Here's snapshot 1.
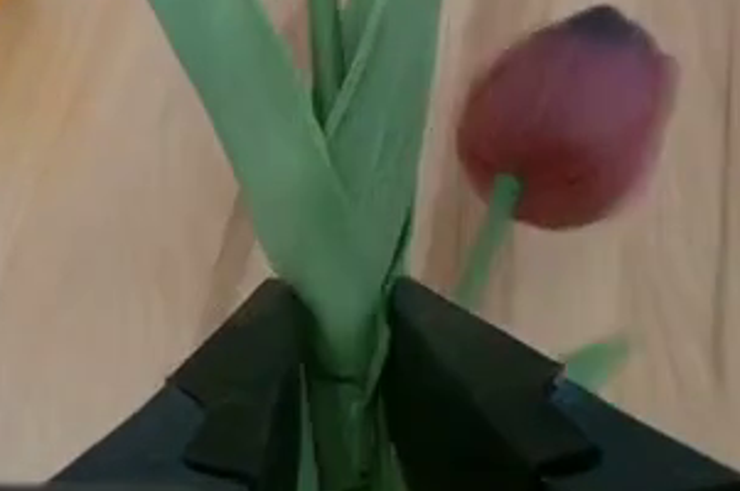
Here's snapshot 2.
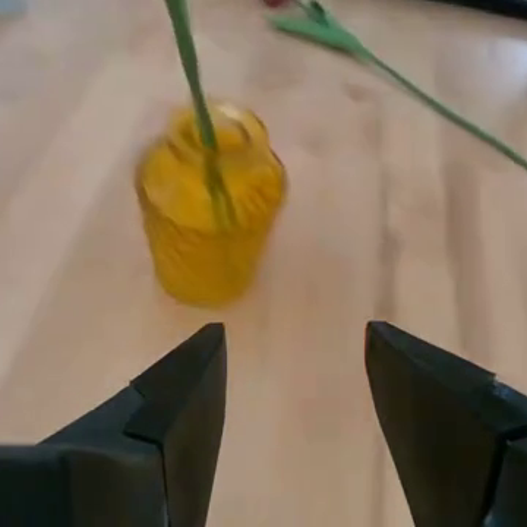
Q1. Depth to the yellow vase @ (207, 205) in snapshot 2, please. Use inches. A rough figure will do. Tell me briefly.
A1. The yellow vase @ (207, 205) in snapshot 2 has a depth from the camera of 8 inches.

